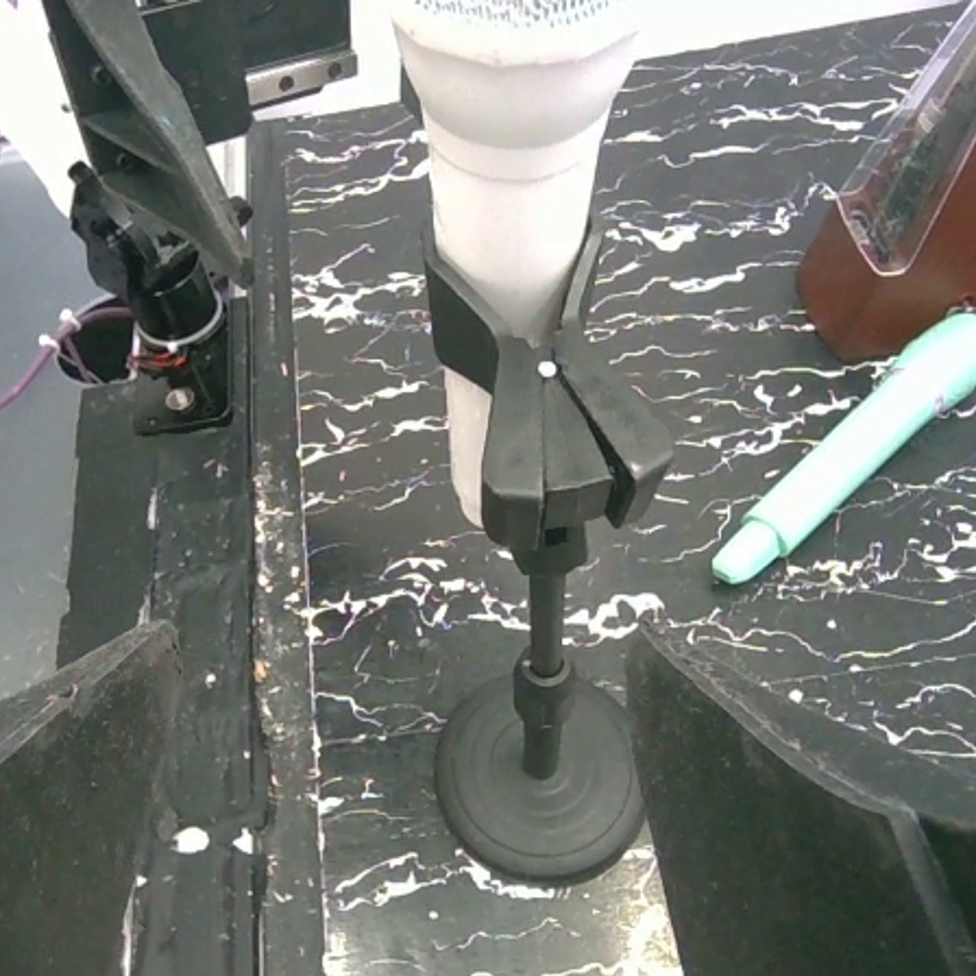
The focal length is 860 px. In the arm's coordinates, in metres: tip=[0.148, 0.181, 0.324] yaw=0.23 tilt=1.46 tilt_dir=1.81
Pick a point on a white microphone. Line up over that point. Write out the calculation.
White microphone: at (515, 77)
Spot straight below the gripper: (472, 934)
Gap right in the image ≈ 0.026 m
Gap up in the image ≈ 0.071 m
Image right, in the arm's axes = (cos(yaw), sin(yaw)) = (cos(0.23), sin(0.23)) = (0.974, 0.228)
Image up, in the arm's axes = (-sin(yaw), cos(yaw)) = (-0.228, 0.974)
Move = gap right × image right + gap up × image up = 0.026 × (0.974, 0.228) + 0.071 × (-0.228, 0.974) = (0.009, 0.075) m
Goal = tip + move = (0.148, 0.181) + (0.009, 0.075) = (0.157, 0.256) m
Distance to move = √(0.009² + 0.075²) = 0.076 m
Lined up before the move (within 0.02 m)? 0.076 ≥ 0.02, so no
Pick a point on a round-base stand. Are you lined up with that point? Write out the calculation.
Round-base stand: at (563, 828)
Spot straight below the gripper: (472, 934)
Gap right in the image ≈ 0.048 m
Gap up in the image ≈ 0.046 m
Image right, in the arm's axes = (cos(yaw), sin(yaw)) = (cos(0.23), sin(0.23)) = (0.974, 0.228)
Image up, in the arm's axes = (-sin(yaw), cos(yaw)) = (-0.228, 0.974)
Move = gap right × image right + gap up × image up = 0.048 × (0.974, 0.228) + 0.046 × (-0.228, 0.974) = (0.036, 0.056) m
Goal = tip + move = (0.148, 0.181) + (0.036, 0.056) = (0.184, 0.237) m
Distance to move = √(0.036² + 0.056²) = 0.067 m
Lined up (within 0.02 m)? 0.067 ≥ 0.02, so no
